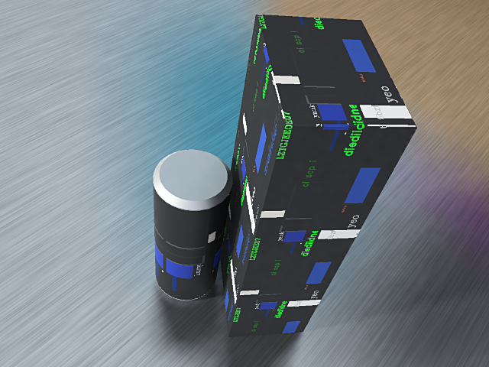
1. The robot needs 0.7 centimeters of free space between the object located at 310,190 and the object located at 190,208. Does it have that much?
nope
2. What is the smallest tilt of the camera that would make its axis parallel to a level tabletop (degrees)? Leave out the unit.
49
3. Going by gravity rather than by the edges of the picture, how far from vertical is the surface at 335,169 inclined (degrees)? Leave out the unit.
0
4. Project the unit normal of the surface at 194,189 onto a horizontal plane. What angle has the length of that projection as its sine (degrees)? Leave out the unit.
0
